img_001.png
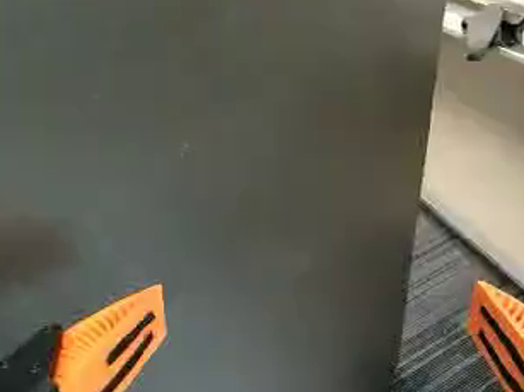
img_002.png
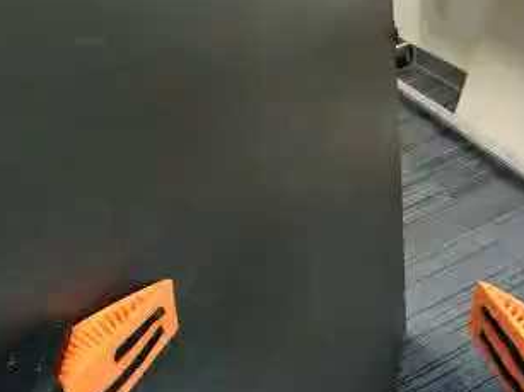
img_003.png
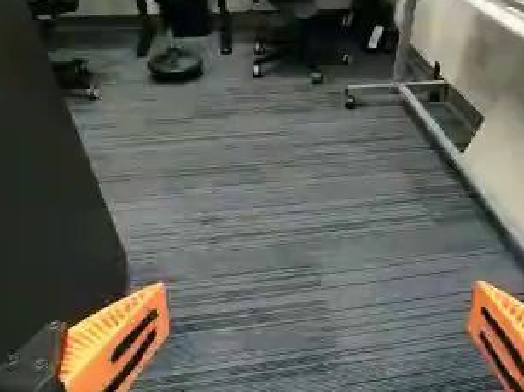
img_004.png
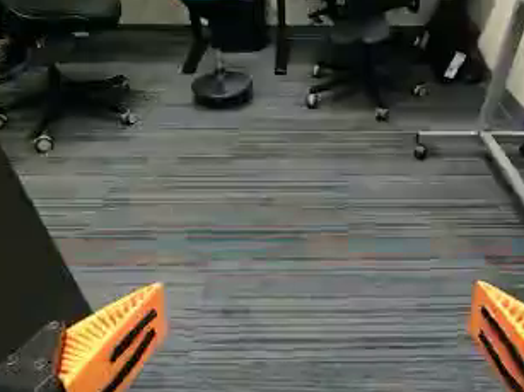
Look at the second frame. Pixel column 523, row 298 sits 0.973 meters from the camera.
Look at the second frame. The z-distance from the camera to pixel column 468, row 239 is 1.149 meters.
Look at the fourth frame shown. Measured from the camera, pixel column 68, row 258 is 1.377 meters away.
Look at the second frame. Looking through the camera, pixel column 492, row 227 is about 1.155 meters away.
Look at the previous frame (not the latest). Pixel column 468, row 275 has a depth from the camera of 1.218 meters.
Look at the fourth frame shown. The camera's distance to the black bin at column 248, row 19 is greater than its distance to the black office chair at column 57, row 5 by 0.896 meters.
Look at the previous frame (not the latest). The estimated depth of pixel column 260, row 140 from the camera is 1.905 meters.
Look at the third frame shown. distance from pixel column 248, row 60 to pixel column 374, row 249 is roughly 1.773 meters
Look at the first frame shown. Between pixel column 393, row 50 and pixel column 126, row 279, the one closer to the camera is pixel column 126, row 279.
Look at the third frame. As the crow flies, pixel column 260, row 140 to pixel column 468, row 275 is 1.082 meters.
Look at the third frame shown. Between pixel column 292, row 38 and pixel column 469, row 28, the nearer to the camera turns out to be pixel column 469, row 28.
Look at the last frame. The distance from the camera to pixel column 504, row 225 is 1.342 meters.
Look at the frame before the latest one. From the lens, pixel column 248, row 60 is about 2.673 meters away.
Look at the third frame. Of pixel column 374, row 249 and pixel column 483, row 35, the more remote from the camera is pixel column 483, row 35.
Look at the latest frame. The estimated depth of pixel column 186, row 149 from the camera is 1.855 meters.
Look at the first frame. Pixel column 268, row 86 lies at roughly 0.265 meters from the camera.
